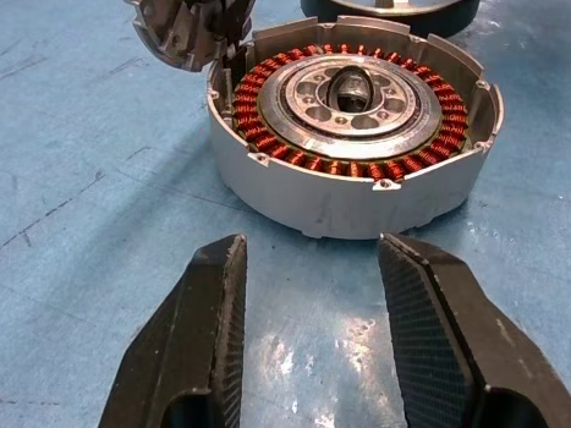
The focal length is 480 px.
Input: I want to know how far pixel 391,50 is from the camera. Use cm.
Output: Maybe 18.0 centimetres.
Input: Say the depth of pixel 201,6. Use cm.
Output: 14.2 centimetres from the camera.
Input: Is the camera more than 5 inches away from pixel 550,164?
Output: Yes.
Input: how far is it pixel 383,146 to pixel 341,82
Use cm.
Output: Looks like 3.3 centimetres.
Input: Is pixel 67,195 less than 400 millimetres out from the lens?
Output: Yes.
